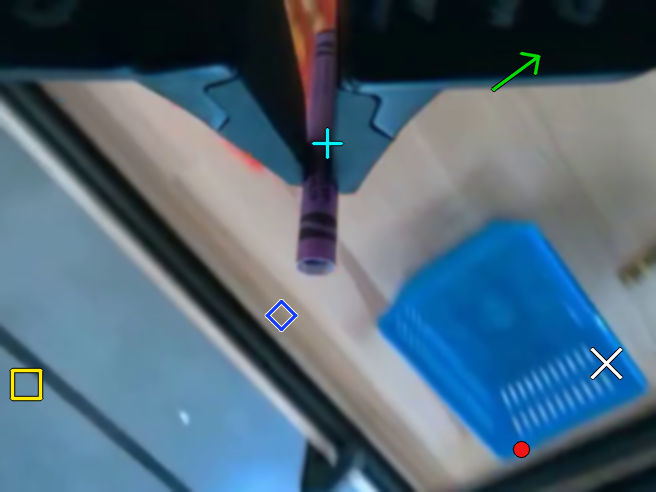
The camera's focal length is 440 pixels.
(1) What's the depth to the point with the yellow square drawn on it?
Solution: 161.3cm
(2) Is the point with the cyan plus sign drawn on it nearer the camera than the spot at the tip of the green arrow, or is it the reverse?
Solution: the spot at the tip of the green arrow
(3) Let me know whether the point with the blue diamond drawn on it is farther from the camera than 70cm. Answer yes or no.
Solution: no
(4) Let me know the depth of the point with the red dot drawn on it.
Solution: 30.7cm
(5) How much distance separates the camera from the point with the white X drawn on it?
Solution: 30.1cm
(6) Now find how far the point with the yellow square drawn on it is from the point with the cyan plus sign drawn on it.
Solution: 191.4cm
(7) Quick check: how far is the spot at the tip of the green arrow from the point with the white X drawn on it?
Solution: 33.6cm
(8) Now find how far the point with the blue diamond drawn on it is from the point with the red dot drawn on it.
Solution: 20.2cm
